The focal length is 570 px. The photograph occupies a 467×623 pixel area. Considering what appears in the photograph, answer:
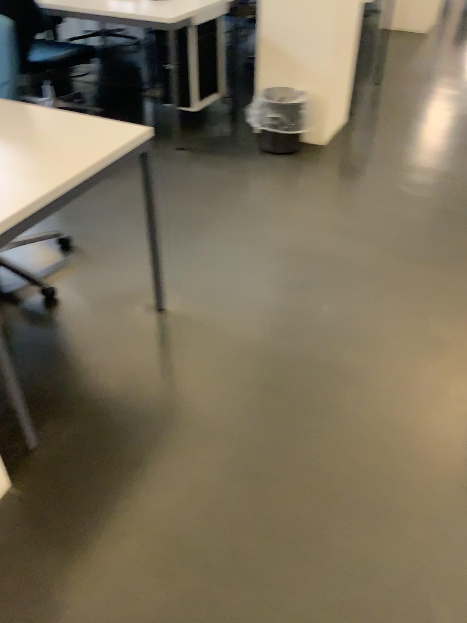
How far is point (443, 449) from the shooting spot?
1.75 m

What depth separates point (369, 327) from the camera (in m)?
2.21

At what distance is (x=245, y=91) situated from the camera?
13.4 feet

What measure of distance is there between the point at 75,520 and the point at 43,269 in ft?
4.15

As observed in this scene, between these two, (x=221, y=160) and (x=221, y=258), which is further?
(x=221, y=160)

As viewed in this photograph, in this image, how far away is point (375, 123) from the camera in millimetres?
3914

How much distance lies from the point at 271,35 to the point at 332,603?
305 centimetres

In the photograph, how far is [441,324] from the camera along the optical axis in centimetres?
222

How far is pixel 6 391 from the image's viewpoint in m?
1.55

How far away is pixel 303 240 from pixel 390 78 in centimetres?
273

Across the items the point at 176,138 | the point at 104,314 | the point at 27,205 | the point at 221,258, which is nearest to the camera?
the point at 27,205

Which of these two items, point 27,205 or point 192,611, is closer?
point 192,611

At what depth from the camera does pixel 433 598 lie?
1393 millimetres

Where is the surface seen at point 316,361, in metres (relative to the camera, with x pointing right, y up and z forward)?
(0.30, -0.18, 2.05)

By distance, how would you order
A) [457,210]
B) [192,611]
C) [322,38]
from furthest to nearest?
[322,38]
[457,210]
[192,611]

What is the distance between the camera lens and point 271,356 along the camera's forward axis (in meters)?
2.07

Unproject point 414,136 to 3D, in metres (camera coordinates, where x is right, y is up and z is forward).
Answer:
(1.19, 1.15, 3.73)

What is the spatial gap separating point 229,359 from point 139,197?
4.48ft

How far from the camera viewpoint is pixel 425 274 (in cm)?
250

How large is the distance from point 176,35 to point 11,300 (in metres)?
2.00

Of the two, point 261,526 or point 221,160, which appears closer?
point 261,526

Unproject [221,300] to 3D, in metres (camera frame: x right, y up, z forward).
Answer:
(-0.05, 0.04, 2.33)

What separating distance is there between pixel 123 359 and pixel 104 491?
1.82 feet
